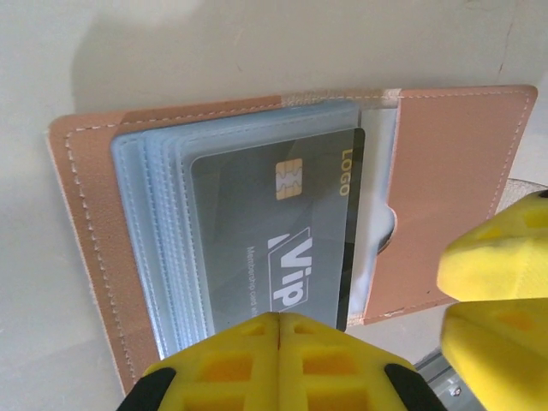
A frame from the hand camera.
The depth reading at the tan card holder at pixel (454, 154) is 13 cm.
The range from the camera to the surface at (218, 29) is 8 cm.
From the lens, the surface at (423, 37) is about 12 cm away.
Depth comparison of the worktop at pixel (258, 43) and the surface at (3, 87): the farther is the worktop at pixel (258, 43).
